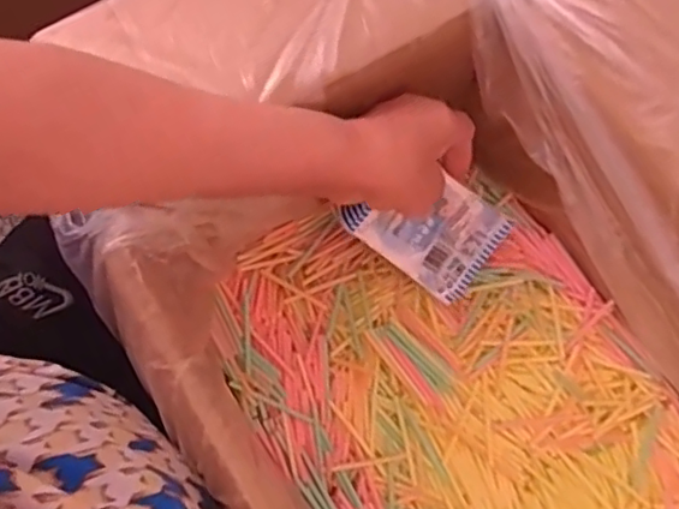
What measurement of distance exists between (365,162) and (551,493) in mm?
282

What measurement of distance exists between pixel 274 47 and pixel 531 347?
27.8 cm

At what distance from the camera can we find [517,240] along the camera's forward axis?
524 mm

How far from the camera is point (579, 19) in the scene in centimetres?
38.3

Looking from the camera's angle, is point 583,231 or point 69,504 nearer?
point 69,504

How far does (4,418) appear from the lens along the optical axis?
0.321 meters

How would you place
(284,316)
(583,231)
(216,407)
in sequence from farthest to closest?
(284,316)
(583,231)
(216,407)

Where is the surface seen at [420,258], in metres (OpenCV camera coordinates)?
(0.055, 0.003, 0.483)

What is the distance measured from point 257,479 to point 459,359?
21.3cm

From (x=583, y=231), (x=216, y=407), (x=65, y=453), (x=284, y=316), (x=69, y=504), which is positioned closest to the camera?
(x=69, y=504)

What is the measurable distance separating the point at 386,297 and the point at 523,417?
12.8 centimetres

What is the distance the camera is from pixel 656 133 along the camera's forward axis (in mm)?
357

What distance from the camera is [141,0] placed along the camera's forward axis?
1.328 ft

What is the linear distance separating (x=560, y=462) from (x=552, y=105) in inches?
9.63

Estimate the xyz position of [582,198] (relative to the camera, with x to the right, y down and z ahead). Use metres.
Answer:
(0.147, -0.034, 0.430)

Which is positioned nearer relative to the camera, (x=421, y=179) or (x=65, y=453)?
(x=65, y=453)

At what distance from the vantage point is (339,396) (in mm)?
503

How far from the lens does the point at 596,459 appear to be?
484 millimetres

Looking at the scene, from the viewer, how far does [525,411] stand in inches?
19.46

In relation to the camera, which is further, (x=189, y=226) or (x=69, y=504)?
(x=189, y=226)

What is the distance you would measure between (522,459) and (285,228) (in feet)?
0.786

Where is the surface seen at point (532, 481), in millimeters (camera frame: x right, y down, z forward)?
(135, 159, 495)

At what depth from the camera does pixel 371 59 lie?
0.395 m
